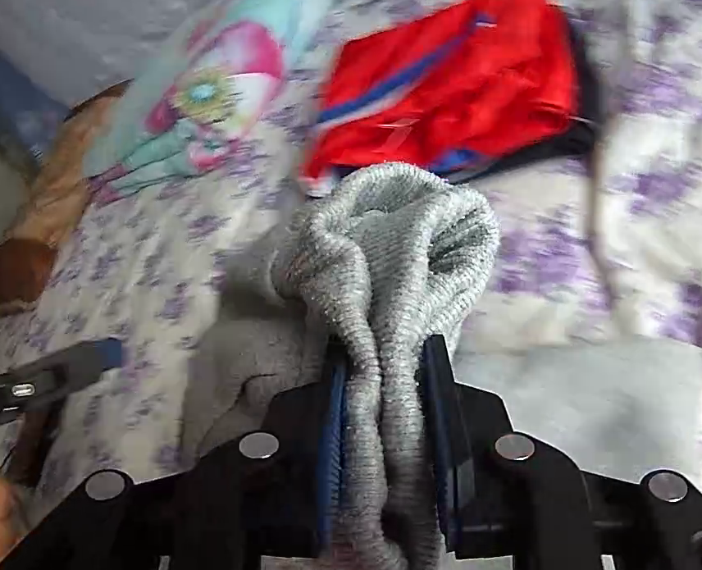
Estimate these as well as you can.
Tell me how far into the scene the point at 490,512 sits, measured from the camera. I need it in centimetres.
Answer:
Estimated at 7.0 cm.
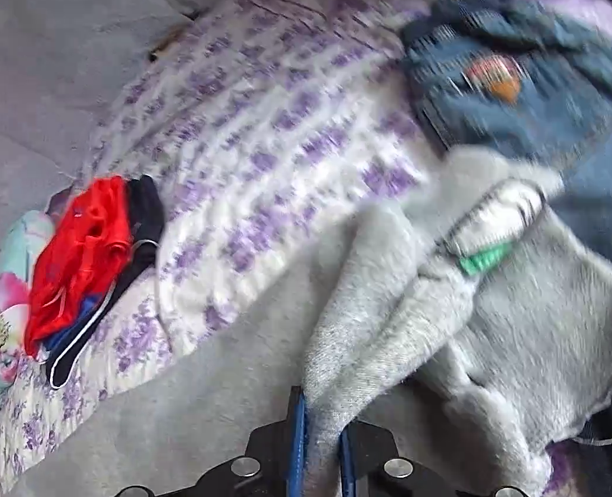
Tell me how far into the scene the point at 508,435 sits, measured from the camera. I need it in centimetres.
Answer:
Estimated at 8.5 cm.
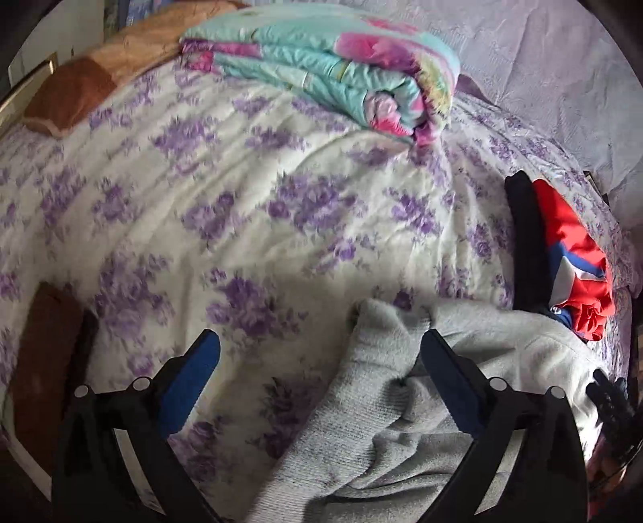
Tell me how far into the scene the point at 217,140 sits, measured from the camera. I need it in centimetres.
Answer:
Estimated at 20.4 cm.
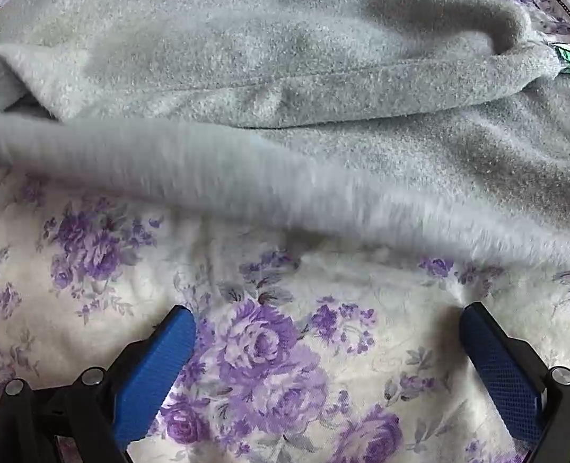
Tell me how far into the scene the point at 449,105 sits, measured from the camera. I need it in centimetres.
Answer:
Estimated at 11.1 cm.
